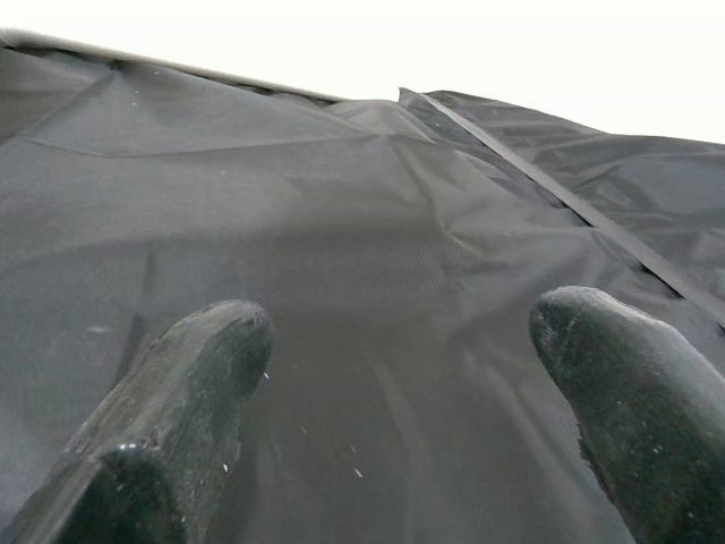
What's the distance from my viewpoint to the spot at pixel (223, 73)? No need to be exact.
about 44 centimeters
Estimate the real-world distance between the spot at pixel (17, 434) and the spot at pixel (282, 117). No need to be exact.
about 27 centimeters
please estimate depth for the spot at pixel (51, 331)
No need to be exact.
about 13 centimeters
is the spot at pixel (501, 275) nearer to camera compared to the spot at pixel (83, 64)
yes
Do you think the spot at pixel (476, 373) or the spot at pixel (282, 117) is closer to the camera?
the spot at pixel (476, 373)
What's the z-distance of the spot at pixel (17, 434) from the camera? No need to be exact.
about 11 centimeters
